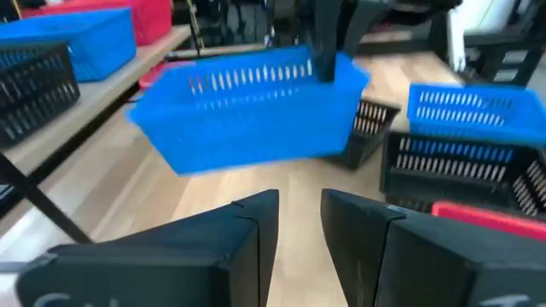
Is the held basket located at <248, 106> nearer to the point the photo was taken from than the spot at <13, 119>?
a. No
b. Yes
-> b. Yes
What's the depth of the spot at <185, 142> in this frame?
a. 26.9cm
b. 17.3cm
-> b. 17.3cm
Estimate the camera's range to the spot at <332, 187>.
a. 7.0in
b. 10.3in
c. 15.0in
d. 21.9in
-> c. 15.0in
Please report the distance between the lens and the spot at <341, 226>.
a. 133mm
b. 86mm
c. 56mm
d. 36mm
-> b. 86mm
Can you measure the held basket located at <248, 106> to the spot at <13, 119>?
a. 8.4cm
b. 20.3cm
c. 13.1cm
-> b. 20.3cm
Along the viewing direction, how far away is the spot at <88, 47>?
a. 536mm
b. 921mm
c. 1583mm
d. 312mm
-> d. 312mm
